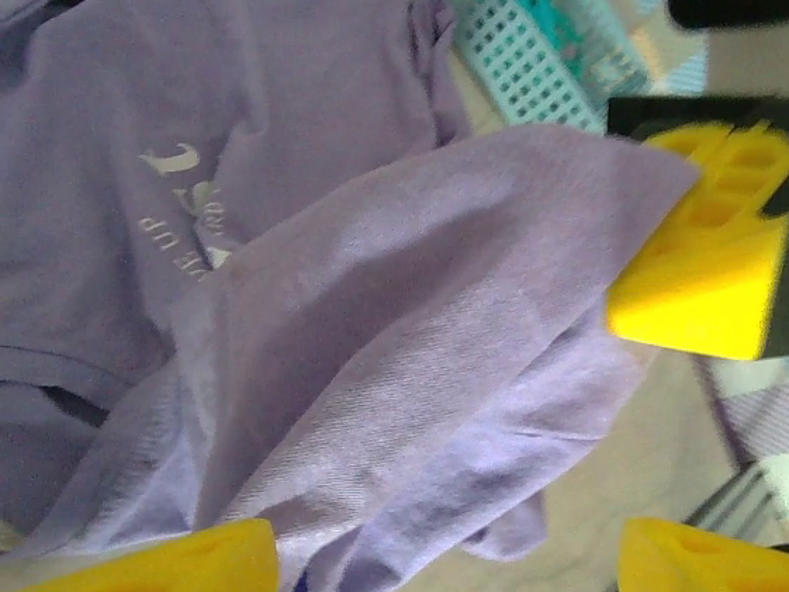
How far forward, along the gripper's axis, is the purple cloth seen at x=398, y=362 from the tips of the jaws, in millimetres? A rough figure will do. Number only.

29

How far to the side of the end effector does the purple cloth seen at x=398, y=362 lie, in millimetres? A rough figure will do. Number only. Use signs: + is right.

-9

Tell the distance of the fingers tips to the garment seen at x=170, y=127. (in millimetres) A rough figure will do. Number only.

317

